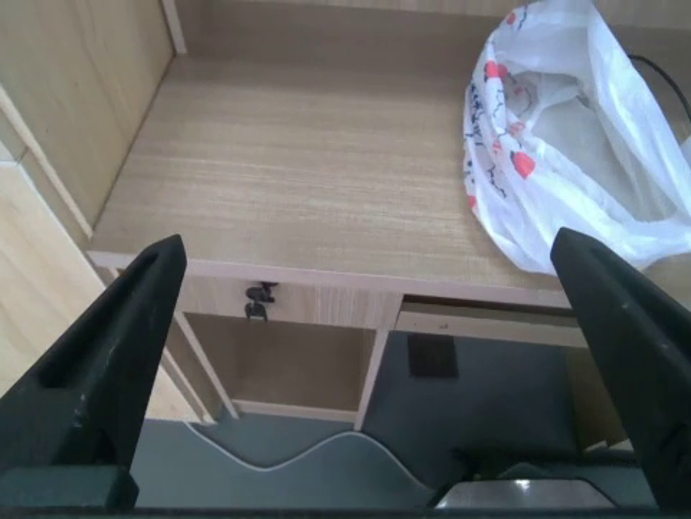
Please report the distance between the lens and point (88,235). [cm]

Around 45.7 centimeters

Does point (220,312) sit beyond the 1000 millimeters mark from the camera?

No

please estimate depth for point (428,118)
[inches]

Around 22.7 inches

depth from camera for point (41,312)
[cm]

Around 57.5 centimeters

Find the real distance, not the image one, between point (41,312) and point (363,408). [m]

Around 0.576 meters

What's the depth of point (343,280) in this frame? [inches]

Around 17.8 inches

